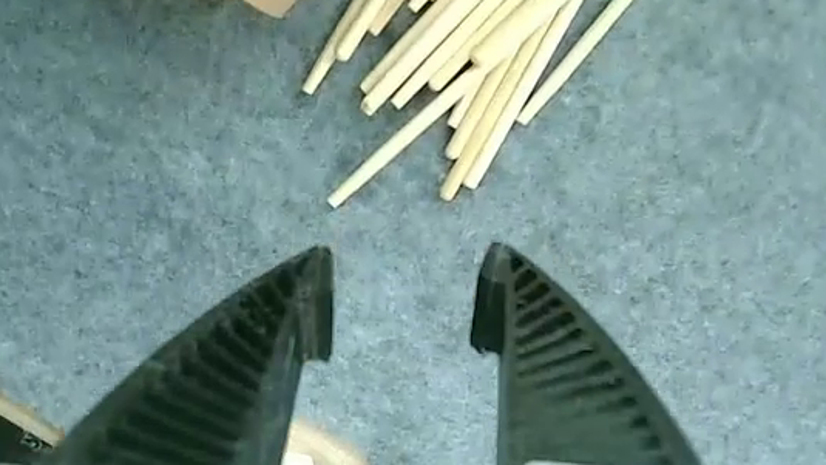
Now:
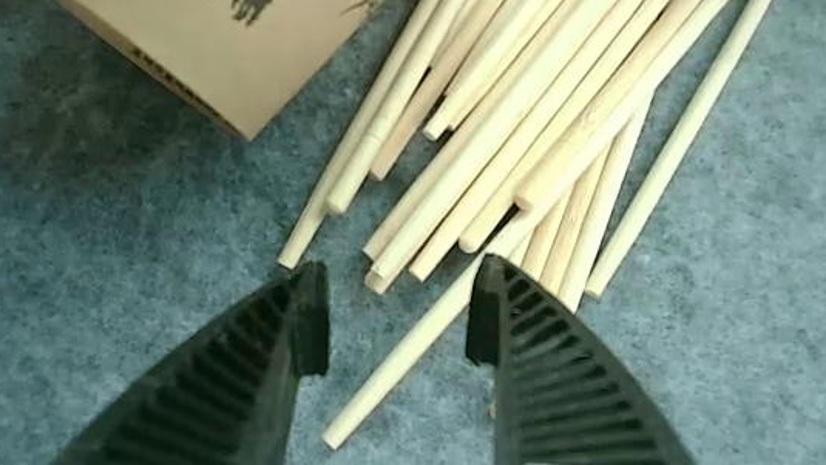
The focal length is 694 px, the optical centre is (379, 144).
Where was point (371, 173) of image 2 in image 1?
[369, 31]
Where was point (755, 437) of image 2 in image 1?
[623, 221]
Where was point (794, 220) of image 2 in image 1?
[692, 76]
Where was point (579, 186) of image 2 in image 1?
[524, 46]
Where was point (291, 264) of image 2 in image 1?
[310, 90]
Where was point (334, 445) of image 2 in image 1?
[335, 205]
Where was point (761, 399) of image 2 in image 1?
[633, 198]
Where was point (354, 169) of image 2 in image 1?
[357, 28]
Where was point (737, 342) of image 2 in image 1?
[623, 160]
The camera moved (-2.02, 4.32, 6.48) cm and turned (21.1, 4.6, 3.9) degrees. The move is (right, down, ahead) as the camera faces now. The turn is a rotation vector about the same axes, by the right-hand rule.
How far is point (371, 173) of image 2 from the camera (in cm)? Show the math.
In image 1: (369, 31)
Lens distortion: small
Without the rotation = (369, 31) rotated by (-21.1, -4.6, -3.9) degrees = (313, 293)
Parallax in y = 293 − 173 = 120 px
Pixels from centre = 293 − 144 = 149 px
Depth = (focal length × move down − pixels from centre × move ahead) / parallax = (694 × 4.32 − 149 × 6.48) / 120 = (2998.08 − 965.52) / 120 = 2032.56 / 120 = 16.9 cm
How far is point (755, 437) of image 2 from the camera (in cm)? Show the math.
In image 1: (623, 221)
Lens distortion: small
Without the rotation = (623, 221) rotated by (-21.1, -4.6, -3.9) degrees = (599, 480)
Parallax in x = 599 − 755 = -156 px
Pixels from centre = 599 − 379 = 220 px
Depth = (focal length × move right − pixels from centre × move ahead) / parallax = (694 × (-2.02) − 220 × 6.48) / (-156) = (-1401.88 − 1425.6) / (-156) = -2827.48 / (-156) = 18.1 cm
